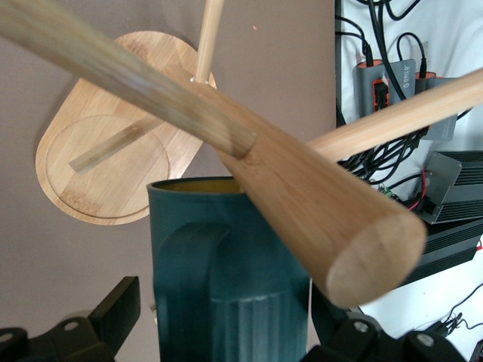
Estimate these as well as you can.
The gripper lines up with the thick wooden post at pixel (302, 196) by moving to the right.
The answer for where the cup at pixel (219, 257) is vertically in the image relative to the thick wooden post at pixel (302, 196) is down.
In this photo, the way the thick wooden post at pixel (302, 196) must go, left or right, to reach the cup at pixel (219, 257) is left.
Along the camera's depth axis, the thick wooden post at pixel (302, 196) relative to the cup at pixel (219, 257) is closer.
